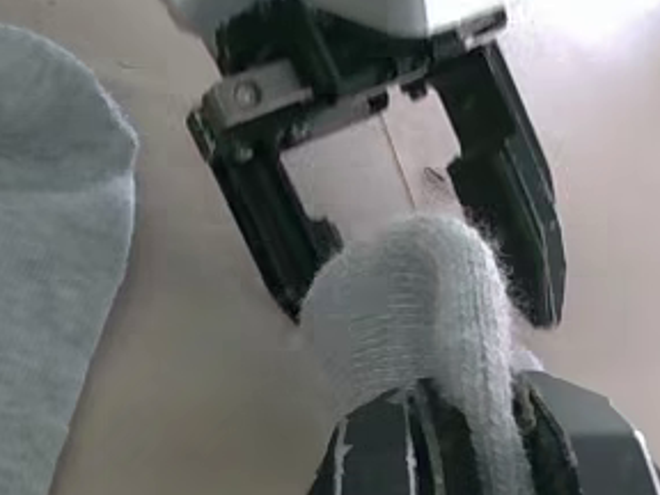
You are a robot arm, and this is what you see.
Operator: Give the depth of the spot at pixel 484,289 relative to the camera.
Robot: 9.3 cm or so.
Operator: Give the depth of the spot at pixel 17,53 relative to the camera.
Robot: 20.4 cm or so.
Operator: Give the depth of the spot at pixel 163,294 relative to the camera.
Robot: 20.8 cm or so.
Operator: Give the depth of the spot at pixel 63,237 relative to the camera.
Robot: 20.5 cm or so.
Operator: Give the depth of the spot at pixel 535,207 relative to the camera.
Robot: 21.6 cm or so.
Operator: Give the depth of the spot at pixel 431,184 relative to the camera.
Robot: 26.8 cm or so.
